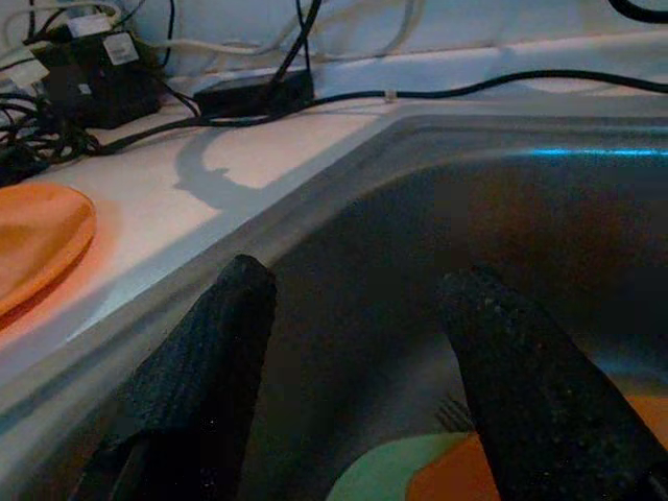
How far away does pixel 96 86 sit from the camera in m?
0.528

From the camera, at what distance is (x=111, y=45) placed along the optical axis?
0.531 metres

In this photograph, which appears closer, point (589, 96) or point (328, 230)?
point (328, 230)

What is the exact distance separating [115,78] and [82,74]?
0.118 feet

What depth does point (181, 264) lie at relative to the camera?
22.1cm

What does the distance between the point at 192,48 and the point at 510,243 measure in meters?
0.462

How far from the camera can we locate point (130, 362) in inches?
6.63

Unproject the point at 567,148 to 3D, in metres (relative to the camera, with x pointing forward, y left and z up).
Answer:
(0.253, -0.141, 0.060)

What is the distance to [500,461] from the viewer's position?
71 millimetres

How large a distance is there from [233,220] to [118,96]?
0.409m

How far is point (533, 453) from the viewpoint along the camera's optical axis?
6.3 centimetres

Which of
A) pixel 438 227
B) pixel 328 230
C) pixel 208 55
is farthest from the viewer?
pixel 208 55

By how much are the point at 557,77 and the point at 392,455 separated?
0.297 meters

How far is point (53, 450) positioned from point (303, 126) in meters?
0.311

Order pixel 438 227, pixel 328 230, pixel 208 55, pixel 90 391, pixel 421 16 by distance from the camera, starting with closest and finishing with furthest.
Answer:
pixel 90 391
pixel 328 230
pixel 438 227
pixel 421 16
pixel 208 55

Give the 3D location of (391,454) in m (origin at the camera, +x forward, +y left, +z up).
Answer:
(0.271, -0.038, -0.133)

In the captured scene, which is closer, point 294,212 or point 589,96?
point 294,212

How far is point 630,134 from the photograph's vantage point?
0.244m

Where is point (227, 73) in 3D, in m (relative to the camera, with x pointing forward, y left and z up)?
(0.515, 0.131, 0.215)

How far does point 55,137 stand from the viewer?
1.730ft

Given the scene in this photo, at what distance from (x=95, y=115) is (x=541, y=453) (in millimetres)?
622

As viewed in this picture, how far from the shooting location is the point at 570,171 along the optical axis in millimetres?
255

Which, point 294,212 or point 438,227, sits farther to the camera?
point 438,227
